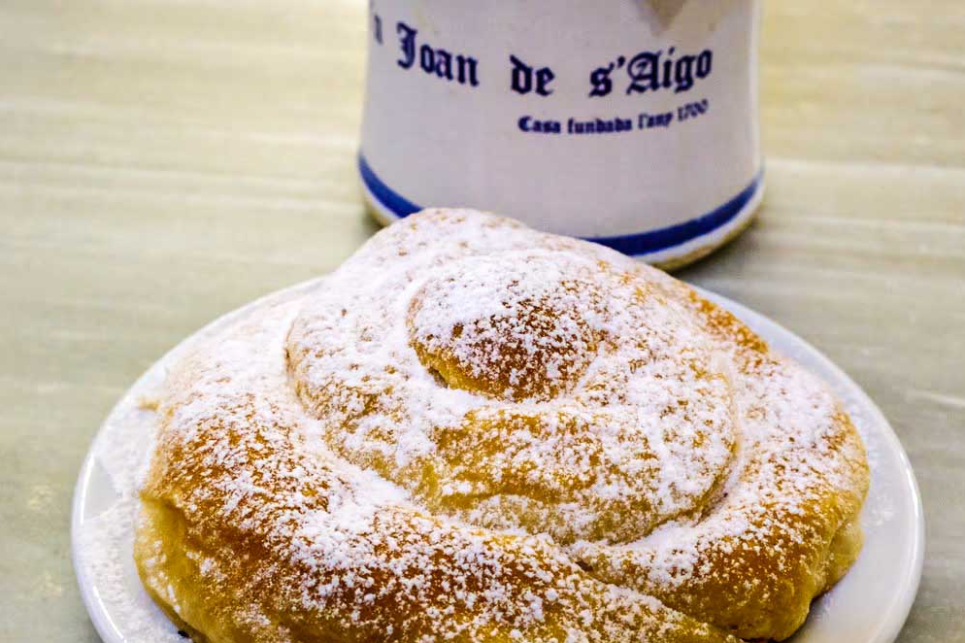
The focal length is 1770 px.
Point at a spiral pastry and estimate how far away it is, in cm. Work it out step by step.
Pixel: (490, 484)
Edge pixels: (147, 490), (863, 478)
Apparent span = √((863 - 147)² + (490 - 478)²) = 716 px
True span ≈ 12.3 cm
Depth = focal length · true span / apparent span = 1770 · 12.3 / 716 = 30.4 cm
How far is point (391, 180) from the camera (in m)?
0.435
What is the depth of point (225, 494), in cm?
30.1
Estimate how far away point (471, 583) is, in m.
0.289
